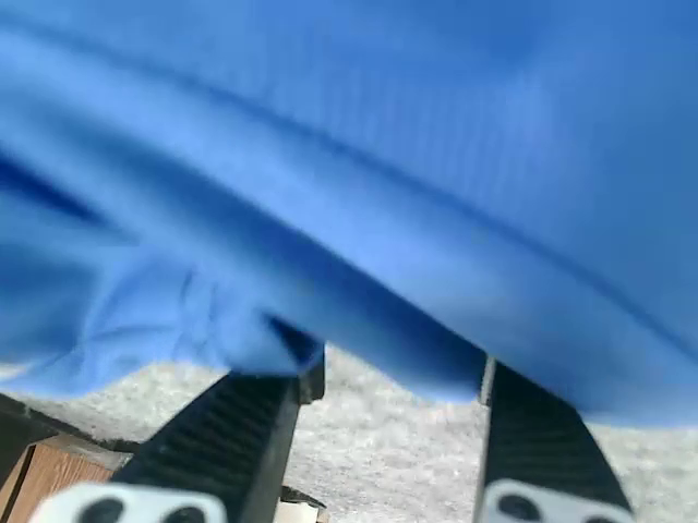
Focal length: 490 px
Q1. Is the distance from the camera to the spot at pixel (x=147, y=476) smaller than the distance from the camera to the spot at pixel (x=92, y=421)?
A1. yep

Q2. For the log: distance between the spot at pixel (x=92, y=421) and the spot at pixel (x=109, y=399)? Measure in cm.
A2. 3.5 cm

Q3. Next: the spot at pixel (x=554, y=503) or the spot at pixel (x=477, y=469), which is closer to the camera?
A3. the spot at pixel (x=554, y=503)

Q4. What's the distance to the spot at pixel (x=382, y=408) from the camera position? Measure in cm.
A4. 16.0 cm

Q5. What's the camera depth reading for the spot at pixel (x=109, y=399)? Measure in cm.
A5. 19.4 cm

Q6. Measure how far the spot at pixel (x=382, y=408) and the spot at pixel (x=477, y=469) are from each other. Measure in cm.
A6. 5.2 cm

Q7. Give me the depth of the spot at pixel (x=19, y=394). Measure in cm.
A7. 20.8 cm

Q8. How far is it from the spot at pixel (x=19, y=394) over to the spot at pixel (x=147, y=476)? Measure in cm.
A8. 17.0 cm

